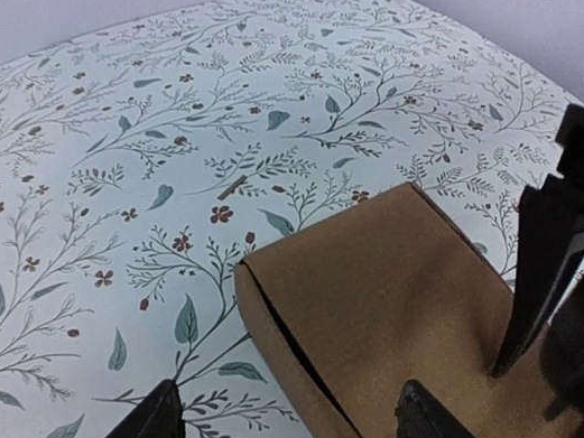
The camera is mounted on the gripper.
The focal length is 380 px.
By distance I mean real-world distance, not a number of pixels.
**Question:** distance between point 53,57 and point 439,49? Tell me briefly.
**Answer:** The distance from point 53,57 to point 439,49 is 54.8 centimetres.

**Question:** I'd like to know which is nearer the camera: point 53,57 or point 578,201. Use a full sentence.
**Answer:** Comparing point 53,57 and point 578,201, the smaller distance from the camera belongs to point 578,201.

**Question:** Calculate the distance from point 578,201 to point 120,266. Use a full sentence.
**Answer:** The vector from point 578,201 to point 120,266 has a length of 24.9 centimetres.

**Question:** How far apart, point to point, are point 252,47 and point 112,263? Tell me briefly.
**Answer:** The estimated distance from point 112,263 to point 252,47 is 32.5 centimetres.

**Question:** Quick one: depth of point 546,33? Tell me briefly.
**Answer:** Point 546,33 is at a depth of 49.5 centimetres.

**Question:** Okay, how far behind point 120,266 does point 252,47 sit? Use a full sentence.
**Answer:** Point 252,47 sits deeper in the scene than point 120,266, by 20.5 centimetres.

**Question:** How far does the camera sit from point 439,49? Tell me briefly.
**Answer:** Along the camera's viewing axis, point 439,49 is 48.3 centimetres out.

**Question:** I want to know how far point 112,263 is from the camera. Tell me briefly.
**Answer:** Looking through the camera, point 112,263 is about 23.6 centimetres away.

